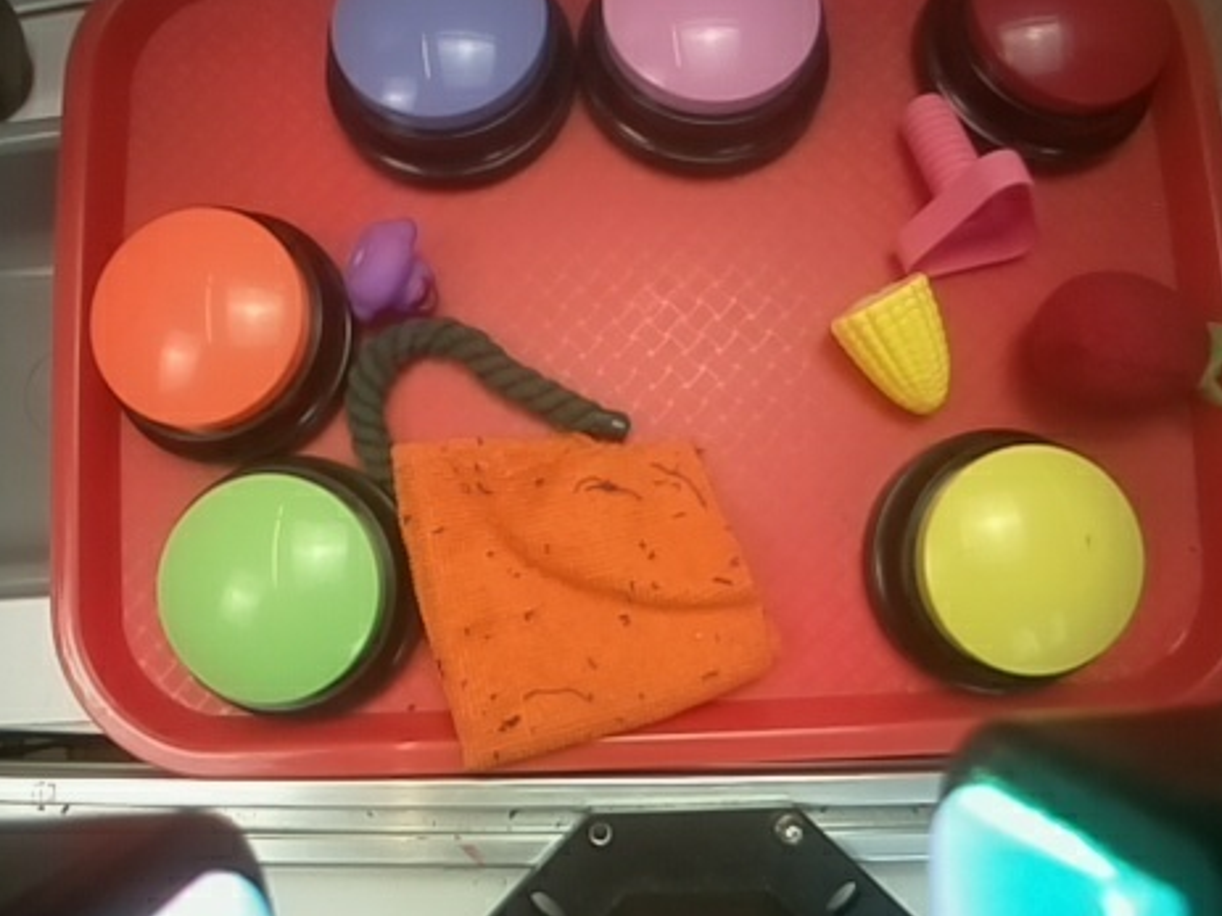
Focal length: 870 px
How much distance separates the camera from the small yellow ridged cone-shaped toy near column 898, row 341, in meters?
0.277m.

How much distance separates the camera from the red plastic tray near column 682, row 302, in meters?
0.300m.

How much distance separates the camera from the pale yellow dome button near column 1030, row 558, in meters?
0.262m.

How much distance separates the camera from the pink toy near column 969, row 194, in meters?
0.266m.

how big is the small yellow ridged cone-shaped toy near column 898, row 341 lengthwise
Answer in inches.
1.7in.

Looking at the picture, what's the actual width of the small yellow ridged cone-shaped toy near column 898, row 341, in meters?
0.030m.

